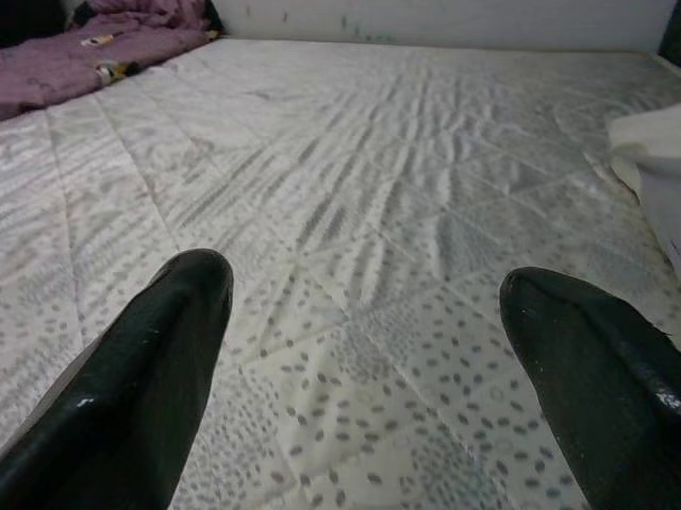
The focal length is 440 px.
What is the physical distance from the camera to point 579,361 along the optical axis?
2.90 inches

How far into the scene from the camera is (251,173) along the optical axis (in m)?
0.600

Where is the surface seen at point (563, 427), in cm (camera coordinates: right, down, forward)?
(4.1, 3.2, 7.9)

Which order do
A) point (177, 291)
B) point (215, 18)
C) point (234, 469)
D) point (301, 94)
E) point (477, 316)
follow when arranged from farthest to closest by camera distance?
point (215, 18), point (301, 94), point (477, 316), point (234, 469), point (177, 291)

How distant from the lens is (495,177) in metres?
0.590

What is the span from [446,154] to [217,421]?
19.95 inches

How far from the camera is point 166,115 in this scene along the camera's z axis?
2.662 feet

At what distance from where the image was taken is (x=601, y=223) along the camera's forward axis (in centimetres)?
50.1

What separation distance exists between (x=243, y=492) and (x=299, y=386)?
0.080 m

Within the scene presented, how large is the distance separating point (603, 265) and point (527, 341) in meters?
0.413

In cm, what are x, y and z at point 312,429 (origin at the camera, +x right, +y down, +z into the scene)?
(-2.0, 11.6, 28.7)

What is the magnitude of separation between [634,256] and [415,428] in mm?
323

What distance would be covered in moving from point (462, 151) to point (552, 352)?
0.620 meters

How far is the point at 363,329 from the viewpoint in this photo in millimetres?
360

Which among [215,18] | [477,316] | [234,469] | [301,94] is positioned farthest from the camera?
[215,18]

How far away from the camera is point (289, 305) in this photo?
15.11 inches

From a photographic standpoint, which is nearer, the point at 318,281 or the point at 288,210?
the point at 318,281

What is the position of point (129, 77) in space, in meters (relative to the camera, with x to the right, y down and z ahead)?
(-0.515, -0.434, 1.045)

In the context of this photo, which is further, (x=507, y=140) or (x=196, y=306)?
(x=507, y=140)

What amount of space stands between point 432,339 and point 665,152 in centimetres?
34.3

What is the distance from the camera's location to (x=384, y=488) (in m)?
0.256

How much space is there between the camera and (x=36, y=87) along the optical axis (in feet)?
2.900
